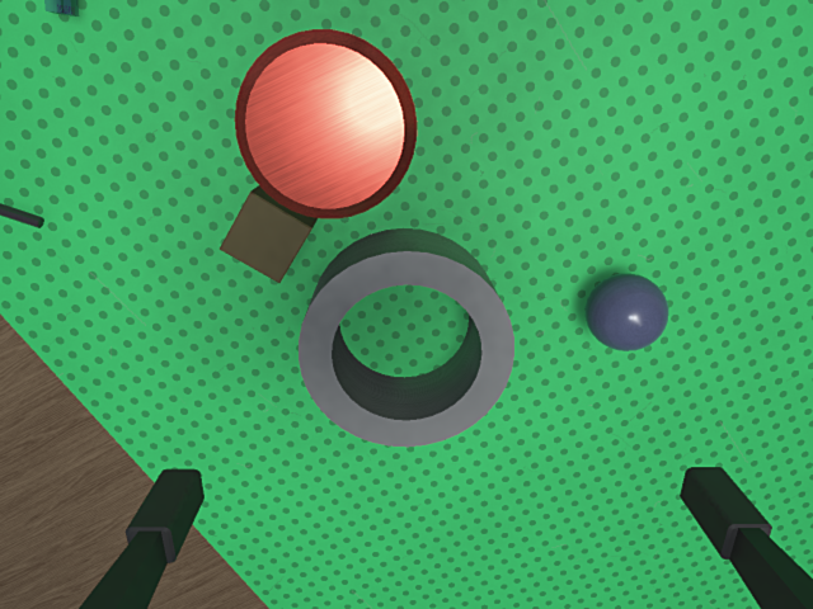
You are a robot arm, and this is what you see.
Please check if the fingers are aligned to the roll of tape at (421, 396) within 4cm. True or false?
Answer:
False
Quick check: fingertips to the can at (325, 123), along the approach axis, how far? Tell me briefly.
Answer:
Close to 6.7cm.
How far away from the fingertips is the cube at (267, 235)? Tell me briefly.
Answer:
Close to 18.2cm.
Do I correct left or right to get aligned with the can at (325, 123)? Tell me briefly.
Answer:
The answer is left.
